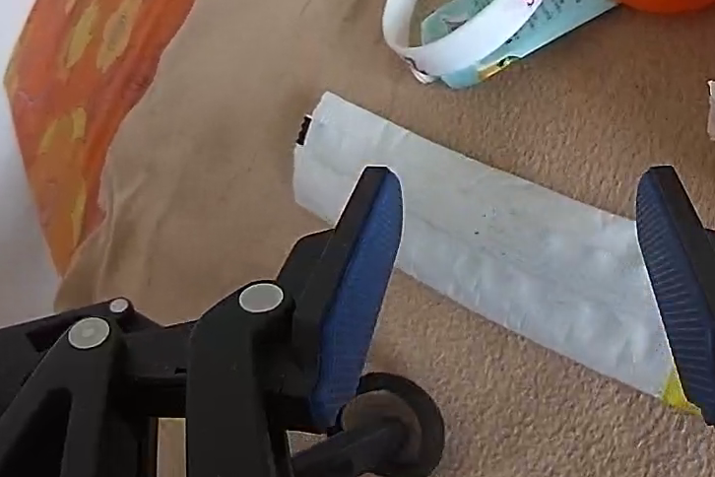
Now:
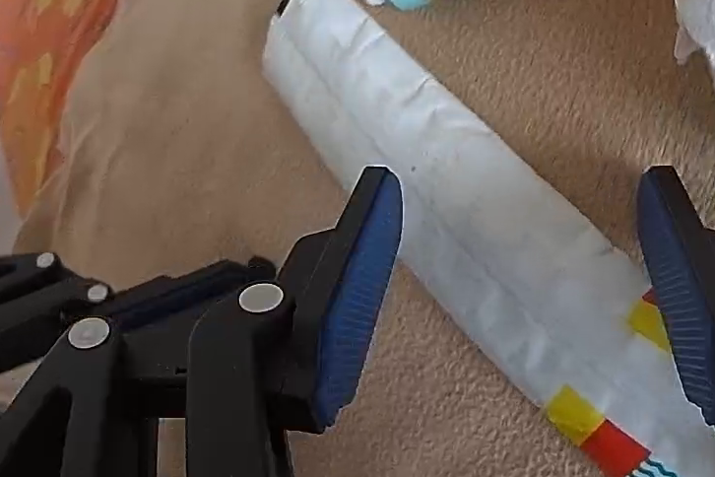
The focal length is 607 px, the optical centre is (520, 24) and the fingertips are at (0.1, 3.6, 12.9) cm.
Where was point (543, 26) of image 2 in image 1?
[586, 104]
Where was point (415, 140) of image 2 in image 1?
[471, 210]
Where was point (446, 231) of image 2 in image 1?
[501, 285]
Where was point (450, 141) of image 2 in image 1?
[505, 199]
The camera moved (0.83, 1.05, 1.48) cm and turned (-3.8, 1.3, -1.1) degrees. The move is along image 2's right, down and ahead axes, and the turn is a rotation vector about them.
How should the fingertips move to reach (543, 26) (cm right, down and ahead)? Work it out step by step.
In image 1: (586, 104)
Lens distortion: small
Corrected for the turn = (586, 104) rotated by (3.8, -1.3, 1.1) degrees = (571, 64)
Shift in y = 64 − 26 = 38 px
Pixels from centre = 64 − 24 = 40 px
Depth = (focal length × move down − pixels from centre × move ahead) ÷ shift = (607 × 1.05 − 40 × 1.48) ÷ 38 = (637.35 − 59.2) ÷ 38 = 578.15 ÷ 38 = 15.2 cm
Right of the camera = (x − centre x) × depth ÷ focal length = (543 − 520) × 15.2 ÷ 607 = 0.6 cm
Down from the camera = (y − centre y) × depth ÷ focal length = (26 − 24) × 15.2 ÷ 607 = 0.1 cm
From the fingertips = (right, down, depth) − fingertips = (0.6, 0.1, 15.2) − (0.1, 3.6, 12.9) = (0.5, -3.5, 2.3) cm
If I closed now, would that point be between the fingertips? no
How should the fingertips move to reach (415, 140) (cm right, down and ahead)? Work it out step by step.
In image 1: (471, 210)
Lens distortion: small
Corrected for the turn = (471, 210) rotated by (3.8, -1.3, 1.1) degrees = (455, 166)
Shift in x = 455 − 415 = 40 px
Pixels from centre = 455 − 520 = -65 px
Depth = (focal length × move right − pixels from centre × move ahead) ÷ shift = (607 × 0.83 − (-65) × 1.48) ÷ 40 = (503.81 − (-96.2)) ÷ 40 = 600.01 ÷ 40 = 15.0 cm
Right of the camera = (x − centre x) × depth ÷ focal length = (415 − 520) × 15.0 ÷ 607 = -2.6 cm
Down from the camera = (y − centre y) × depth ÷ focal length = (140 − 24) × 15.0 ÷ 607 = 2.9 cm
From the fingertips = (right, down, depth) − fingertips = (-2.6, 2.9, 15.0) − (0.1, 3.6, 12.9) = (-2.7, -0.7, 2.1) cm
If I closed now, would that point be between the fingertips? no
